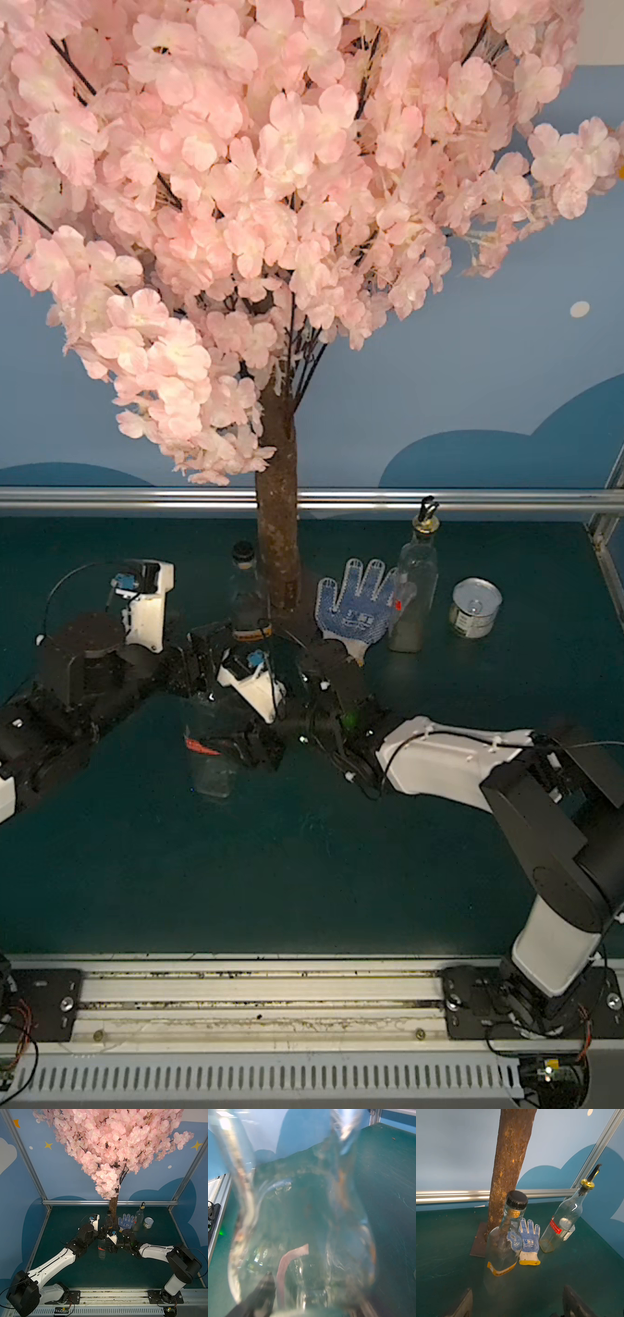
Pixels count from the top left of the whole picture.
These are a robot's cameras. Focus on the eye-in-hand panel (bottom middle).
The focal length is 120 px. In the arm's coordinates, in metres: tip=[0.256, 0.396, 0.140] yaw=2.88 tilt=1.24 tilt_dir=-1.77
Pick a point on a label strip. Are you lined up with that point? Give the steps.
Label strip: at (285, 1267)
Going straight down, the gripper lands at: (323, 1299)
Error right in the picture ~ -0.071 m
Error up in the picture ~ 0.049 m
Picture right, in the arm's axes = (cos(yaw), sin(yaw)) = (cos(2.88), sin(2.88)) = (-0.966, 0.259)
Picture up, in the arm's axes = (-sin(yaw), cos(yaw)) = (-0.259, -0.966)
Move = error right * picture right + error up * picture up = -0.071 * (-0.966, 0.259) + 0.049 * (-0.259, -0.966) = (0.056, -0.066) m
Goal = tip + move = (0.256, 0.396) + (0.056, -0.066) = (0.312, 0.330) m
Length of the move = sqrt(0.056**2 + (-0.066)**2) = 0.087 m
Lined up (within 0.02 m)? 0.087 >= 0.02, so no
